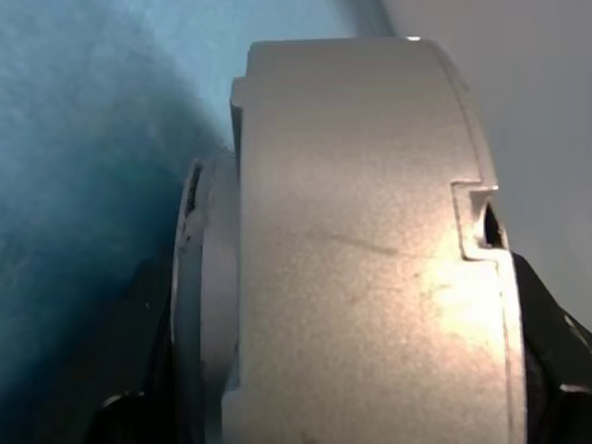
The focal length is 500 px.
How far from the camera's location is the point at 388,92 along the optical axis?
7.0cm

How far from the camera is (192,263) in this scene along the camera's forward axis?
0.071 meters

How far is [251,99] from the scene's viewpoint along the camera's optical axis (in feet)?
0.225

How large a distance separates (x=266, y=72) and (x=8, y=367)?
0.058 meters

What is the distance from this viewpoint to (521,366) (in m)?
0.059

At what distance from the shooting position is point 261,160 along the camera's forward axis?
0.064 m

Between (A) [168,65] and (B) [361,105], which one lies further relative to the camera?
(A) [168,65]

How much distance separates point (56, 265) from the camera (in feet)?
0.266

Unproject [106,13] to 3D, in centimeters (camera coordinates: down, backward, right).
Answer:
(-4.4, -10.1, -4.0)

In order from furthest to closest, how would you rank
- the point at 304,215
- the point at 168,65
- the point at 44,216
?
the point at 168,65 > the point at 44,216 > the point at 304,215

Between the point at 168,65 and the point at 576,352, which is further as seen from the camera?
the point at 168,65

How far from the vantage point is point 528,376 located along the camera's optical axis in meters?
0.065

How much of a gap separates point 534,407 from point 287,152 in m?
0.045

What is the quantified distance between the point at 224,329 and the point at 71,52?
62 millimetres

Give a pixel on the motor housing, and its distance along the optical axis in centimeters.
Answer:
(364,275), 5.8 centimeters

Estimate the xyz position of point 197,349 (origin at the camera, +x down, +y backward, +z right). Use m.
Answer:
(0.017, -0.068, -0.013)

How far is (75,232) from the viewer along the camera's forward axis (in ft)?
0.279
